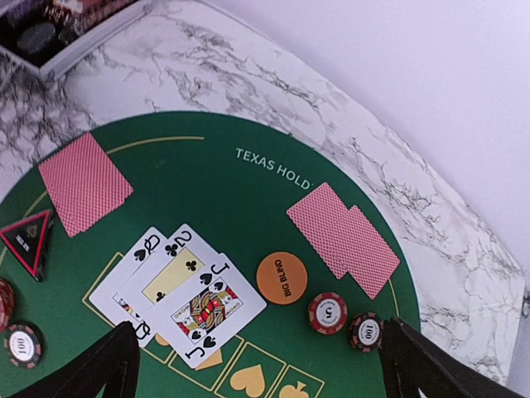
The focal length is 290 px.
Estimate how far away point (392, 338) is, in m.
0.086
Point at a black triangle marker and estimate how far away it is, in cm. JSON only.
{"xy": [25, 236], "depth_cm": 19.4}
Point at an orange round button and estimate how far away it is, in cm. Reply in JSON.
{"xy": [282, 274], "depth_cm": 25.4}
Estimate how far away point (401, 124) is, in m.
0.384
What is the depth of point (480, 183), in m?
0.353
